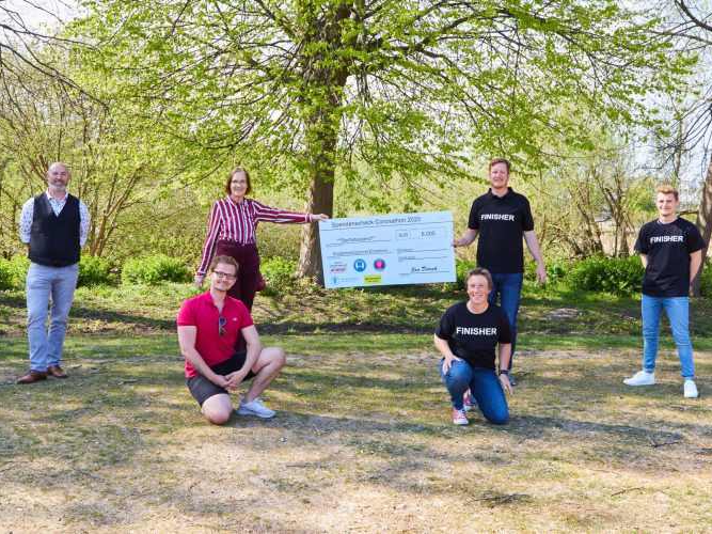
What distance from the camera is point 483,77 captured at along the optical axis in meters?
13.7

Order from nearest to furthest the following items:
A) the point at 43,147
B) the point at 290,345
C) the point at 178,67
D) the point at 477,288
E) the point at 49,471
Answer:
the point at 49,471
the point at 477,288
the point at 290,345
the point at 178,67
the point at 43,147

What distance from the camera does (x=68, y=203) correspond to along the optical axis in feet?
21.3

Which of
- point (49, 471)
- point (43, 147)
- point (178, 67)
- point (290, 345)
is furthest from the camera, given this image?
point (43, 147)

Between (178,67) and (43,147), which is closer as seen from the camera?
(178,67)

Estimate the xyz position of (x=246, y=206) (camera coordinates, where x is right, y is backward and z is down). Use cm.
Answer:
(-97, -661, -53)

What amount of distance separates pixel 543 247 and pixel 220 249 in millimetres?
16334

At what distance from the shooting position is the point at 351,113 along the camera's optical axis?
41.1ft

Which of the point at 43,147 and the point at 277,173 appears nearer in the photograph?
the point at 277,173

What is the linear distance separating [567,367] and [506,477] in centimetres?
389

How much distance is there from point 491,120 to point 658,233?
8.32 metres

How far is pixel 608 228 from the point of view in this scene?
21922 mm

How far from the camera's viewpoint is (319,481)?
4.21 metres

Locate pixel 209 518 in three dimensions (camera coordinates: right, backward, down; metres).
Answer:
(-0.72, -3.69, 1.23)

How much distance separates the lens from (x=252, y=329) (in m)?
5.40

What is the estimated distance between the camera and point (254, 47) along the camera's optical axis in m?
14.5

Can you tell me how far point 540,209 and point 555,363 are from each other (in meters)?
13.4

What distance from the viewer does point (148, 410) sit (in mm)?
5595

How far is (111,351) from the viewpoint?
8.70 metres

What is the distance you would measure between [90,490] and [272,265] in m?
12.6

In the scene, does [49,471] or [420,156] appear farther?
[420,156]

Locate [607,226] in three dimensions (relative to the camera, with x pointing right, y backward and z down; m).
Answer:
(7.39, -21.91, -1.17)

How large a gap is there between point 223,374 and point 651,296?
3746 mm
